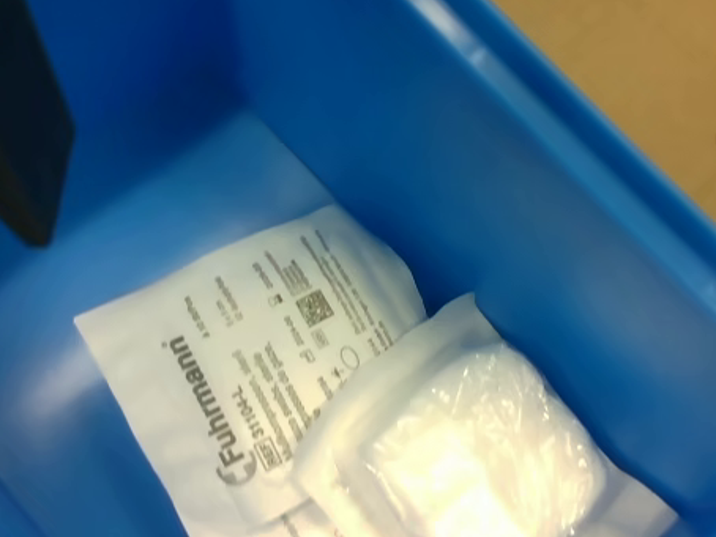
how far away is pixel (406,216) from the camera in this shot
Give it in cm. Return JSON.

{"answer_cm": 28.2}

Tell me how far into the scene pixel (18,495) sits, measured from the camera. Give it in cm. Return JSON.

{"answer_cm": 26.8}

Next, the distance between pixel (43,378) and the medical equipment @ (462,452). Give it in cm. Return JSON.

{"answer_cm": 12.1}

